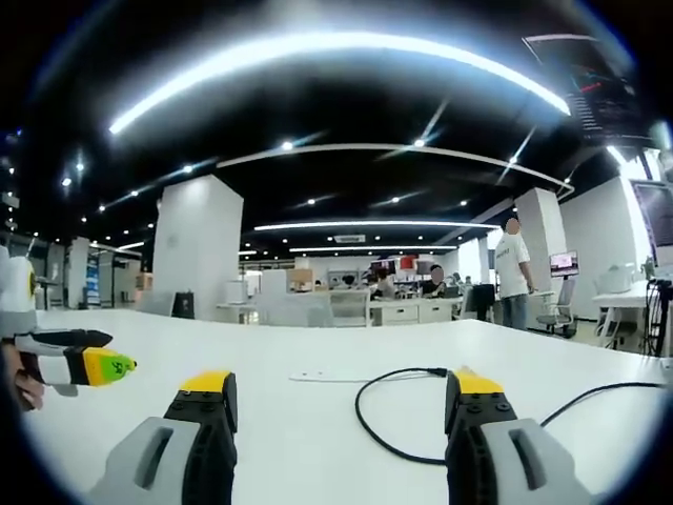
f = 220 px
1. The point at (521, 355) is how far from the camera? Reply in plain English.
It's roughly 37.4 cm from the lens.
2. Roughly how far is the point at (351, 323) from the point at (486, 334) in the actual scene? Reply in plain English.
roughly 163.8 cm
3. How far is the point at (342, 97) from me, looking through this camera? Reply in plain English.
The depth is 194.3 cm.
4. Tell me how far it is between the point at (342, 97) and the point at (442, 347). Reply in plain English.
approx 253.8 cm
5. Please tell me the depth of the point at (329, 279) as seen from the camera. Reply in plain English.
546.8 cm or so.
